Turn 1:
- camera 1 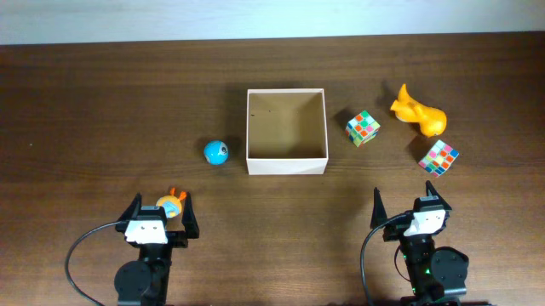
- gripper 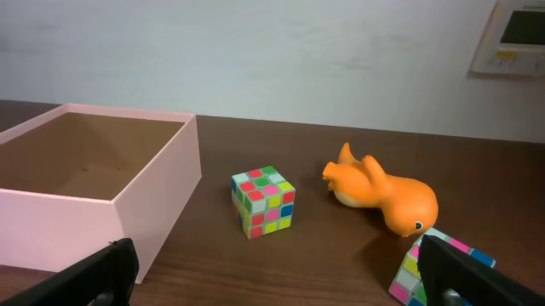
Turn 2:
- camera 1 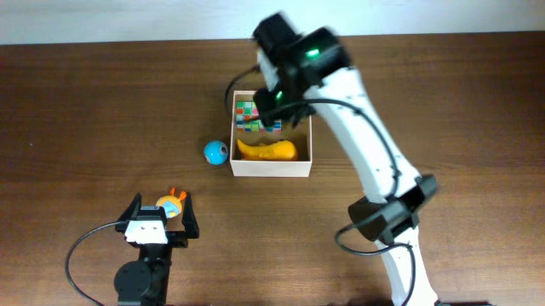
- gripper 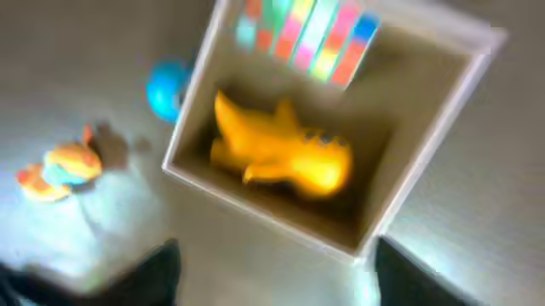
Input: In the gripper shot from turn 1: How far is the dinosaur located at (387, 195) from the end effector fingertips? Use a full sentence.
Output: The separation between the fingertips and the dinosaur located at (387, 195) measures 0.27 meters.
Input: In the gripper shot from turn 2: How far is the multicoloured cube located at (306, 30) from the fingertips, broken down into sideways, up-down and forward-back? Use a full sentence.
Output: Along the gripper's own axes, the multicoloured cube located at (306, 30) is offset from the fingertips by 0.03 meters to the right, 0.07 meters up and 0.18 meters forward.
